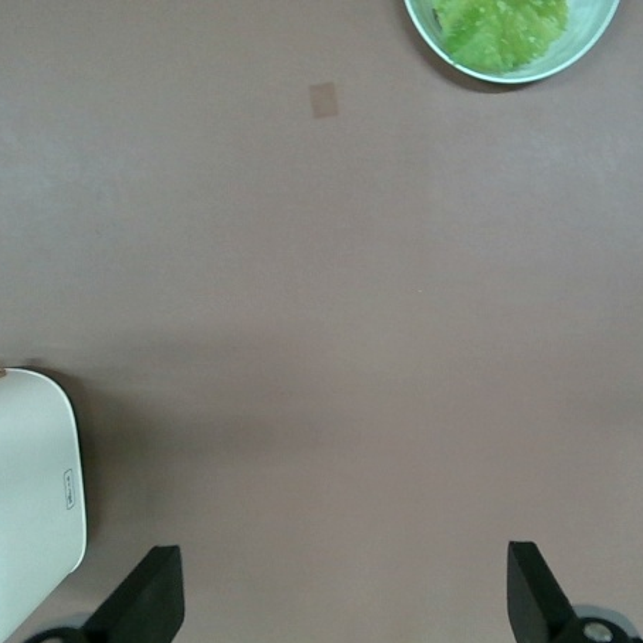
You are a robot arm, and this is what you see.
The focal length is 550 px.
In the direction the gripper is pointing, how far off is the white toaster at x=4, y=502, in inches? 11.2 in
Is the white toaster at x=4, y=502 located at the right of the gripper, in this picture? no
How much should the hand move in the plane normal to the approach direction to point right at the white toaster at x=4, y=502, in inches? left: 12.1 in; down: 3.7 in
